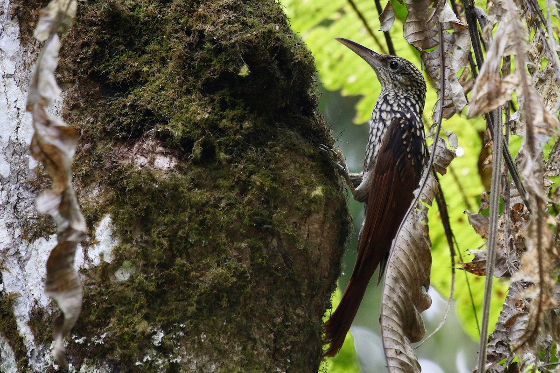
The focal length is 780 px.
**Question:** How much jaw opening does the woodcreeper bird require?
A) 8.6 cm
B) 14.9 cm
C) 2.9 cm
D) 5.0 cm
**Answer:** D) 5.0 cm

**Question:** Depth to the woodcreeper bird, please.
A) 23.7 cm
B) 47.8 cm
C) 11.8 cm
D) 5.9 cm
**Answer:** B) 47.8 cm

